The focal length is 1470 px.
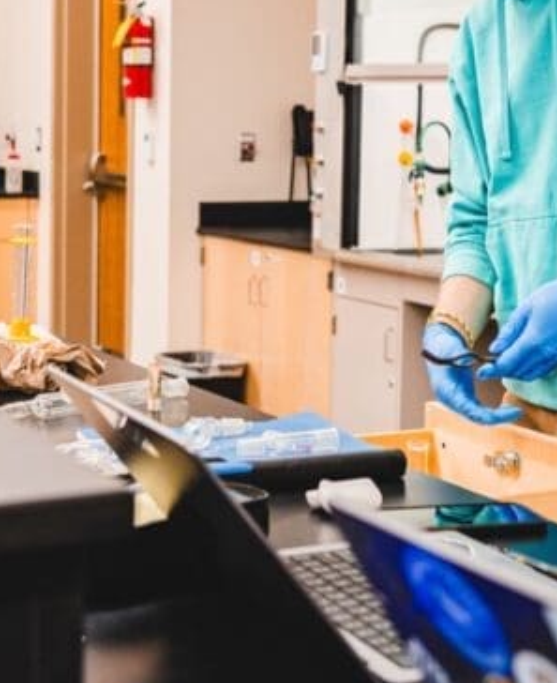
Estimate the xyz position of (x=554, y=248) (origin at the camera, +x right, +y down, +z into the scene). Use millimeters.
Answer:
(353, -118, 1869)

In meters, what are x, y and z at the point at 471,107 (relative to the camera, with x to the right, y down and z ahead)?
(0.27, -0.33, 2.03)

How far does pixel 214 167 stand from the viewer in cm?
539

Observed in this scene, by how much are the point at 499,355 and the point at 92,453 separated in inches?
20.7

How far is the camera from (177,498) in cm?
106

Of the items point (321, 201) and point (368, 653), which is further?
point (321, 201)

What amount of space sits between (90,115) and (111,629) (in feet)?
17.6

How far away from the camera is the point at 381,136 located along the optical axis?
4450mm

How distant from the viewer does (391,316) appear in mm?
4113

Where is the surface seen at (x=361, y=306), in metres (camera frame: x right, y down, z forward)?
(0.24, -0.10, 4.26)

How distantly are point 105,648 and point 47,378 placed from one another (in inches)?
44.0

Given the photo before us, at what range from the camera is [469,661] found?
637mm

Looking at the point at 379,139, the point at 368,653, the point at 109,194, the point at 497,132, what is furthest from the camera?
the point at 109,194

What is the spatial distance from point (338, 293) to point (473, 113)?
2.36 m

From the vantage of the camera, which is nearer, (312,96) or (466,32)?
(466,32)

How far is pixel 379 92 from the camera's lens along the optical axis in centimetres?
440

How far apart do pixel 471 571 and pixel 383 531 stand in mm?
82

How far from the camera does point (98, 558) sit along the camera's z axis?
1224mm

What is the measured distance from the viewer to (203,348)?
539 centimetres

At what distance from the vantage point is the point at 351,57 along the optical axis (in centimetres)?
433

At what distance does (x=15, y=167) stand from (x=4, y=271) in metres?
0.52

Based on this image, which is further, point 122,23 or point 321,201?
point 122,23

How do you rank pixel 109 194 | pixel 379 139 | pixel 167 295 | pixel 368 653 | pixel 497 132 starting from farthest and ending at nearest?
pixel 109 194, pixel 167 295, pixel 379 139, pixel 497 132, pixel 368 653
